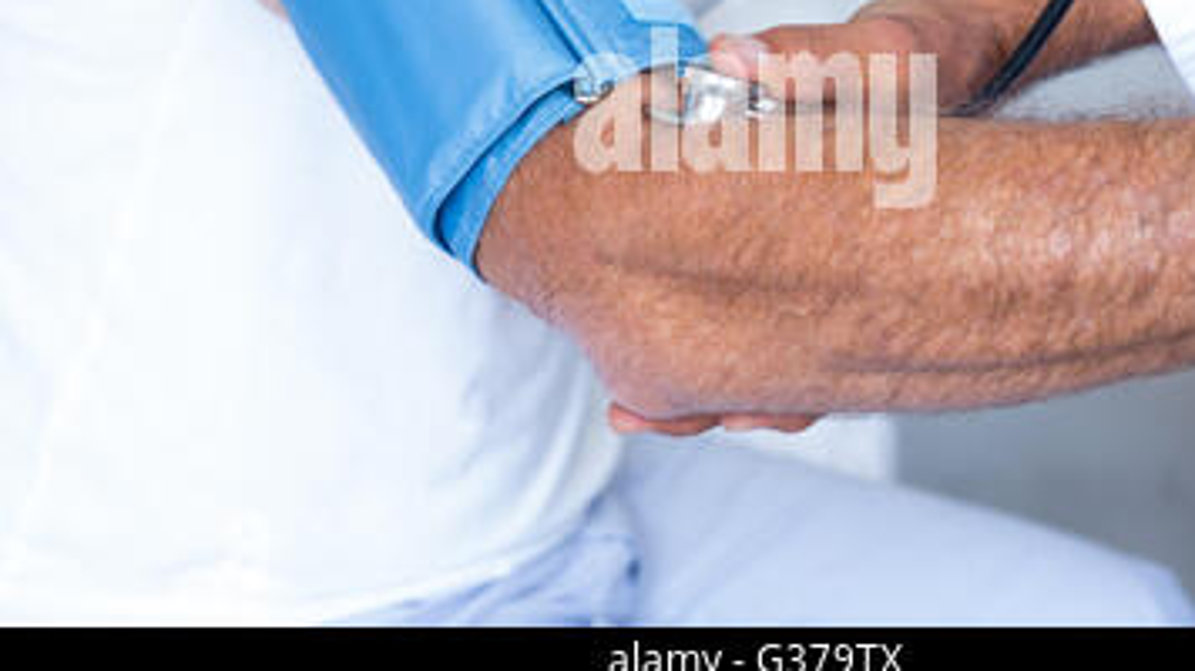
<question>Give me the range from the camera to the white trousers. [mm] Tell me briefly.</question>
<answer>Its depth is about 896 mm.</answer>
